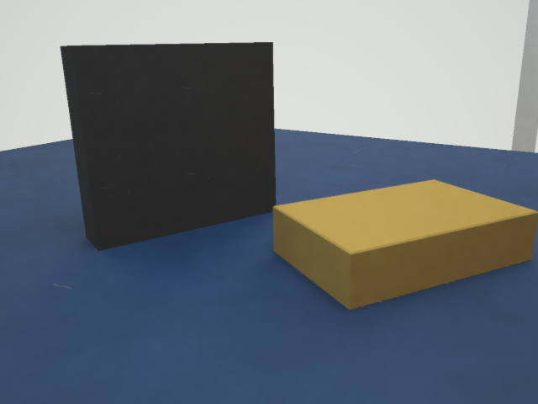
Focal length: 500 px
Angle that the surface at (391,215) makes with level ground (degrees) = 0
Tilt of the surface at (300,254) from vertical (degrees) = 0
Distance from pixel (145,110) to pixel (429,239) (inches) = 6.9
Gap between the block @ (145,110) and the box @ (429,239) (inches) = 2.5
